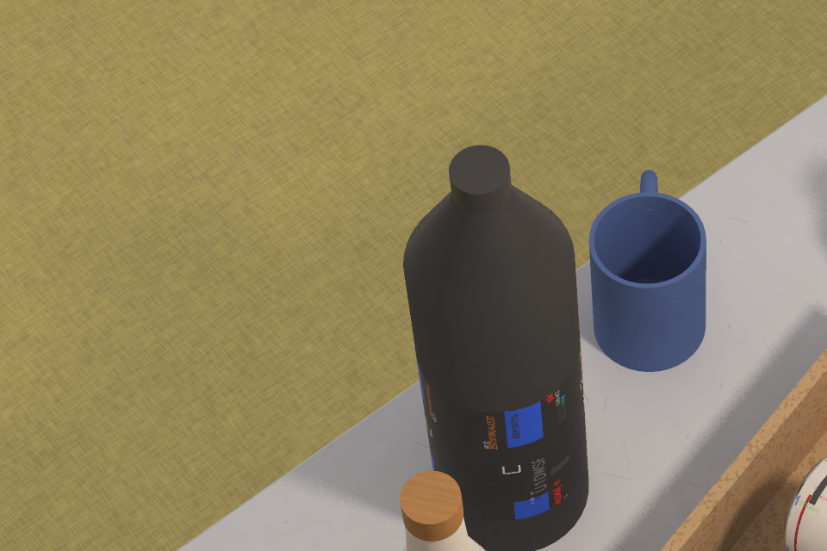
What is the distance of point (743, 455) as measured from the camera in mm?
1603

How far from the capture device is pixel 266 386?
245.6 centimetres

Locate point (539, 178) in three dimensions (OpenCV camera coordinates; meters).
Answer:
(0.110, -0.084, 2.554)

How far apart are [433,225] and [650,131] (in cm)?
112.4

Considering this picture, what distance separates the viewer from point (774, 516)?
166.3 cm

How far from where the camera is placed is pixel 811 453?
1684mm

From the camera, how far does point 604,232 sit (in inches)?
66.83

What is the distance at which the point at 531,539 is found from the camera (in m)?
1.654

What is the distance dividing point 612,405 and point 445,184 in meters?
0.861

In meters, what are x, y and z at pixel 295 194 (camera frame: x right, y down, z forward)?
(-0.104, -0.071, 2.566)

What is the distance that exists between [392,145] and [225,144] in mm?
149

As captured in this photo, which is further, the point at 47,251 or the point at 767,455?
the point at 47,251

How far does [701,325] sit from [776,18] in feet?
3.156

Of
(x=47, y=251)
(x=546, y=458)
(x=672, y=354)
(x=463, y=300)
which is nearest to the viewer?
(x=463, y=300)

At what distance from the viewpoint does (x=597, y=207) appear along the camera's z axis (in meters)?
2.532

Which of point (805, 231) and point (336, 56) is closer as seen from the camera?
point (805, 231)

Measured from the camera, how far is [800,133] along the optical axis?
5.956 ft
